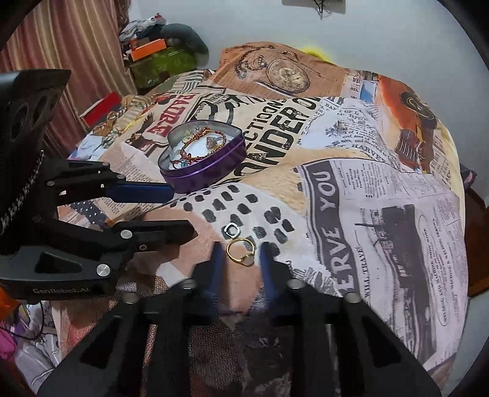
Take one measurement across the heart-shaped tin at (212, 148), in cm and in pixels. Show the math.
Actual span ≈ 10.0 cm
Edge pixels: (159, 168), (244, 137)
Span in the image = √((244 - 159)² + (168 - 137)²) = 90 px
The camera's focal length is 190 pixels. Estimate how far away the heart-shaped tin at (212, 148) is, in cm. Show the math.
Distance from the camera = focal length · actual span / span in the image = 190 · 10.0 / 90 = 21.1 cm
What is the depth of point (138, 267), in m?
0.116
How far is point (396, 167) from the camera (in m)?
0.175
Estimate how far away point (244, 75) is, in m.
0.437
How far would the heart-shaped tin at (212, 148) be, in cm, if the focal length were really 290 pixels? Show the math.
Distance from the camera = focal length · actual span / span in the image = 290 · 10.0 / 90 = 32.2 cm
